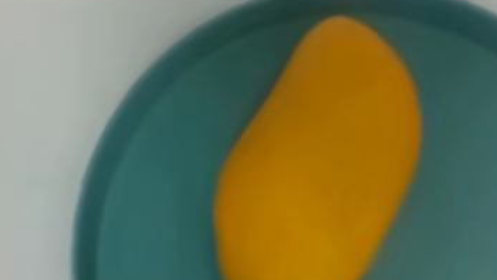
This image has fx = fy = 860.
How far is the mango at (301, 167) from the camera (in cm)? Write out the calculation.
Actual span: about 6.2 cm
Edge pixels: (244, 131), (390, 223)
Span in the image = sqrt((390 - 244)^2 + (223 - 131)^2) = 173 px
Distance = focal length * actual span / span in the image = 860 * 6.2 / 173 = 30.8 cm
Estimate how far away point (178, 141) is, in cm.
36.1
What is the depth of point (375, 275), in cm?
34.7
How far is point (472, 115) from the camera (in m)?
0.356
